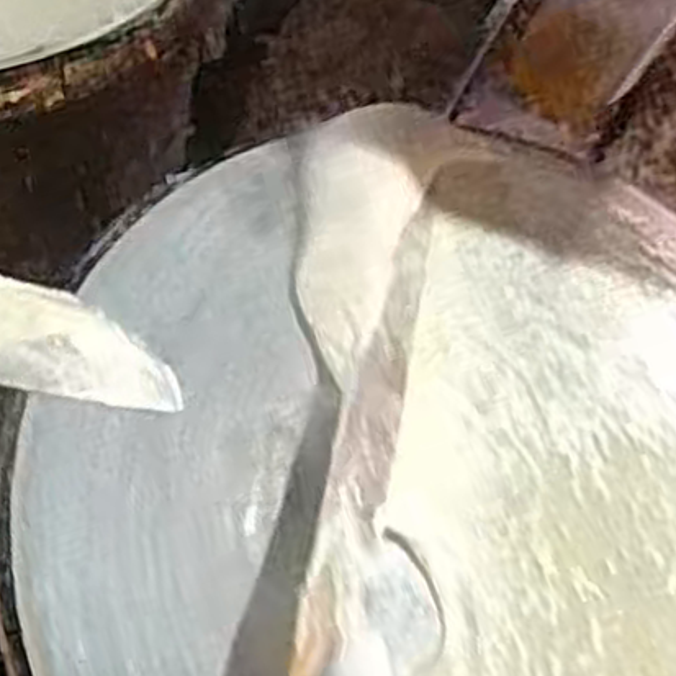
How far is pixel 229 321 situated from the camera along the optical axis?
1.849ft

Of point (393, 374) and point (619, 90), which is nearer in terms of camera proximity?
point (393, 374)

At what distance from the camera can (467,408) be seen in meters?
0.561

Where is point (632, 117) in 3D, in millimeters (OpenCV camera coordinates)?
(196, -149, 824)

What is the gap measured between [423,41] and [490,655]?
505 mm

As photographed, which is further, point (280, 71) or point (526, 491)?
point (280, 71)

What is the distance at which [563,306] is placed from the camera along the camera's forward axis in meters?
0.595

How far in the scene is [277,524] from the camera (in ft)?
1.739

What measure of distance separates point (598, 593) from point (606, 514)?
34mm

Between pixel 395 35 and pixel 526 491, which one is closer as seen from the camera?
pixel 526 491

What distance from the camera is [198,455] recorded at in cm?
53.8

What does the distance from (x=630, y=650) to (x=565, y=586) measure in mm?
35

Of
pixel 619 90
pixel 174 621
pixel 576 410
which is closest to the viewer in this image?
pixel 174 621

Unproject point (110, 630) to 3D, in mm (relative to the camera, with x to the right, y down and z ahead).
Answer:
(-94, 119, 506)

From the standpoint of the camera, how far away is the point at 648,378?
1.941 feet

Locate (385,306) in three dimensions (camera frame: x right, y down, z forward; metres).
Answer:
(0.021, -0.015, 0.554)

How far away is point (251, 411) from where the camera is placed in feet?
1.794

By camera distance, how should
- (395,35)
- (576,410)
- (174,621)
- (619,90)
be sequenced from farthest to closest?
(395,35), (619,90), (576,410), (174,621)

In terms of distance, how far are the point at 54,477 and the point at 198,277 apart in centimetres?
11.6

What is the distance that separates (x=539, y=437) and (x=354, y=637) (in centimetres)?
13.6

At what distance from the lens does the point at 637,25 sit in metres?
0.726

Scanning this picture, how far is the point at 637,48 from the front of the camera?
745mm

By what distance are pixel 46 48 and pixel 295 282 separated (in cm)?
18.1
